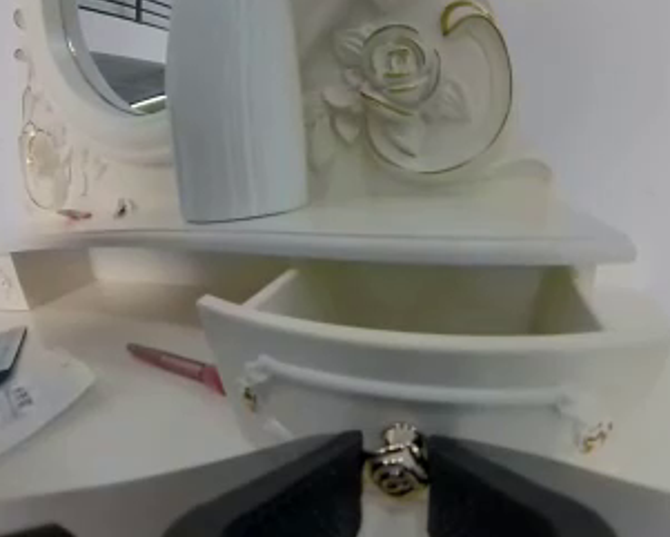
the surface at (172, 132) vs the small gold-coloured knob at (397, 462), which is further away The surface at (172, 132).
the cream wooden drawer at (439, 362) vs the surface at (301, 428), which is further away The surface at (301, 428).
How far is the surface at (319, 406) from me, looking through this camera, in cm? 11.7 centimeters.
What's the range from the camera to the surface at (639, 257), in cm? 21.7 centimeters.
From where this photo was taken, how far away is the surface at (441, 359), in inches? 3.8 inches.
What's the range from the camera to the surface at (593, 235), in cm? 12.4 centimeters.
